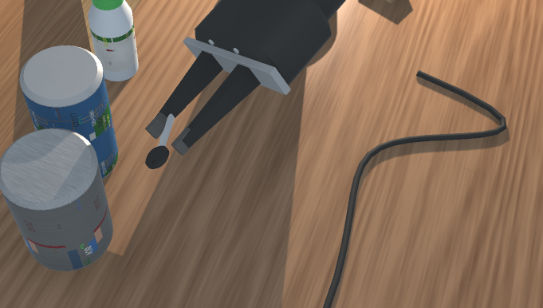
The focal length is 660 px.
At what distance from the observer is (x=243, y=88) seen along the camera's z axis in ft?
1.590

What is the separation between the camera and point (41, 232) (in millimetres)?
500

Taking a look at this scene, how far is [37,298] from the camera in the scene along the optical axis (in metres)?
0.544

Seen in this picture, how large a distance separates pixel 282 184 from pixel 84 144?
0.659ft

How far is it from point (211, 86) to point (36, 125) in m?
0.202

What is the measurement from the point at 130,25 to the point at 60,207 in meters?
0.232

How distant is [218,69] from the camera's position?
0.526 metres

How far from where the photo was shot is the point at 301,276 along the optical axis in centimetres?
57.5

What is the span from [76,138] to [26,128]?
82.4 centimetres

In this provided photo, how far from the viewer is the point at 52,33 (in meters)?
1.240

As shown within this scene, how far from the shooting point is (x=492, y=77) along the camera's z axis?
2.397 feet

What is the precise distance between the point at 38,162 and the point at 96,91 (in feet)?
0.244

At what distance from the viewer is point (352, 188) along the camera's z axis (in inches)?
24.62

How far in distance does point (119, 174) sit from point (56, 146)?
0.124m

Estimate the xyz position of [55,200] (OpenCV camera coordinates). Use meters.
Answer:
(-0.156, 0.034, 0.473)

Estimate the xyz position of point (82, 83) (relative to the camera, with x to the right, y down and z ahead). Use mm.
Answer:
(-150, -56, 522)

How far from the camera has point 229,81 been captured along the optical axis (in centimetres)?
48.4

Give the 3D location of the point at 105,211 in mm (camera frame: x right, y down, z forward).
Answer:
(-136, 47, 540)
